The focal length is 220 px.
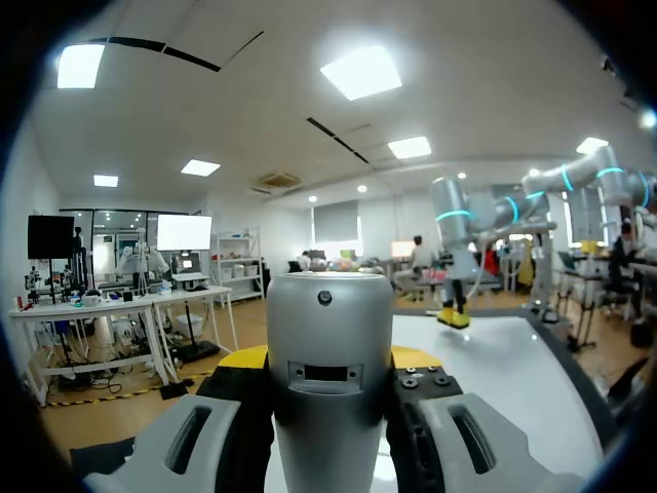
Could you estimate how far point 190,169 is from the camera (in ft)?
9.646

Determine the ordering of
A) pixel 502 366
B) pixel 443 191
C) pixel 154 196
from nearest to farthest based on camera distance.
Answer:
pixel 502 366 → pixel 443 191 → pixel 154 196

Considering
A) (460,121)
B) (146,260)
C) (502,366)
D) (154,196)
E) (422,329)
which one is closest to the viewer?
(502,366)

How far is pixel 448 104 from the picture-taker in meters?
1.814

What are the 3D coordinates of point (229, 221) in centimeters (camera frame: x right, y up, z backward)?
(-245.1, 77.1, -466.1)

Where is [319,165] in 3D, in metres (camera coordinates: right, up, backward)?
(-0.257, 1.613, -3.745)

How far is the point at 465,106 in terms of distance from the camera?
69.40 inches

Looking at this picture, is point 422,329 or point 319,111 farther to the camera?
point 319,111

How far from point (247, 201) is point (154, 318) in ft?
14.078

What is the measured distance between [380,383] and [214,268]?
4.926 meters

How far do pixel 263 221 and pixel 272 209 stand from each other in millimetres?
462

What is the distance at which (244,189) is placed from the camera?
4.566m

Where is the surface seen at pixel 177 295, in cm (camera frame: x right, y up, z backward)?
(-133.6, -35.1, -148.2)

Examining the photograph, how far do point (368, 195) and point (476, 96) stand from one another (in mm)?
3770

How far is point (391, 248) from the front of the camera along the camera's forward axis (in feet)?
15.509

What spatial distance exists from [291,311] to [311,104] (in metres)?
2.530

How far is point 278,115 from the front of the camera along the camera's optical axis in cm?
210.9

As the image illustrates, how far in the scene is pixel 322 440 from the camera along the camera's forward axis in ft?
0.205

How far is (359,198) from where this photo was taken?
17.686 ft

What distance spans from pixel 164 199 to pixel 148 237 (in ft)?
3.539

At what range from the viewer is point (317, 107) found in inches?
79.98

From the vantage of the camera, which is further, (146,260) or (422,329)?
(146,260)

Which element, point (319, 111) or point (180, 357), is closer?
point (180, 357)
